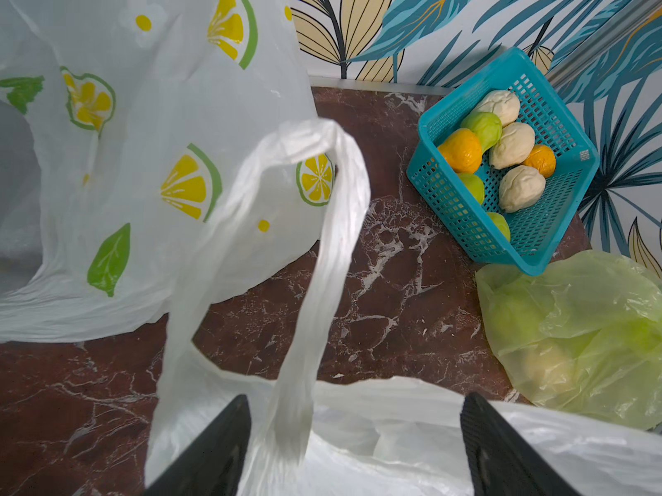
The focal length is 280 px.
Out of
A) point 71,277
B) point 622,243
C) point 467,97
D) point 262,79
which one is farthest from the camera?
point 622,243

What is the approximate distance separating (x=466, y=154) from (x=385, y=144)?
13.3cm

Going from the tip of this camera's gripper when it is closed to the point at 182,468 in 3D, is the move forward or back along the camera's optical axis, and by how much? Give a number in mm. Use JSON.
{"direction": "back", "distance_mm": 27}

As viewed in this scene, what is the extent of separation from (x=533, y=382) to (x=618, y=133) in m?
0.548

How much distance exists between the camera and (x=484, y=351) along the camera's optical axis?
427 mm

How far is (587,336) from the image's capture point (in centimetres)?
34.9

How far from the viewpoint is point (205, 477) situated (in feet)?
0.231

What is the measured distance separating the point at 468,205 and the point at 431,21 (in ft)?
1.002

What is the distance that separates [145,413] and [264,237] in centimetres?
19.8

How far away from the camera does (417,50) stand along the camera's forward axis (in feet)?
1.586

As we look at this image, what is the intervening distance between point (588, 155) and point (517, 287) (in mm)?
325

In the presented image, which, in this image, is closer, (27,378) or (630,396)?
(27,378)

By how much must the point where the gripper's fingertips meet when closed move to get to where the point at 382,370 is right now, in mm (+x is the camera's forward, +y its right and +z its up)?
(275, 61, -104)

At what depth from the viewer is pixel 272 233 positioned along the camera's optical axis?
0.296 metres

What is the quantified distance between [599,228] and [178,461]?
0.854 metres

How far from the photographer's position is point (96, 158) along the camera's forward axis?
0.240 meters

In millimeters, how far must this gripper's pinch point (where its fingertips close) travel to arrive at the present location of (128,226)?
237

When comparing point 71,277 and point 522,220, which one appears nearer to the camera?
point 71,277

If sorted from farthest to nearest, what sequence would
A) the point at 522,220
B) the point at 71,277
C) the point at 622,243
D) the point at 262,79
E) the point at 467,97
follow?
the point at 622,243 > the point at 522,220 > the point at 467,97 > the point at 262,79 > the point at 71,277

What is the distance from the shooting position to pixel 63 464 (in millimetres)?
267

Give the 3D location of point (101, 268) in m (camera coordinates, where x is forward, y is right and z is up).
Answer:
(0.235, -0.177, -0.015)

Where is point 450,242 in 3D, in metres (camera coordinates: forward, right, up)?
(0.460, 0.207, 0.008)

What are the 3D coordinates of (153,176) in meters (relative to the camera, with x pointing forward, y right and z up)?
(0.252, -0.149, 0.057)

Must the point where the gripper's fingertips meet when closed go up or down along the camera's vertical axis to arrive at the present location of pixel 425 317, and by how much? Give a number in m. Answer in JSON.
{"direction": "down", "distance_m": 0.049}

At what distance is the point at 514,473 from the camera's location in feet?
0.204

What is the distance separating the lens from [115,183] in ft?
0.793

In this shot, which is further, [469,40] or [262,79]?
[469,40]
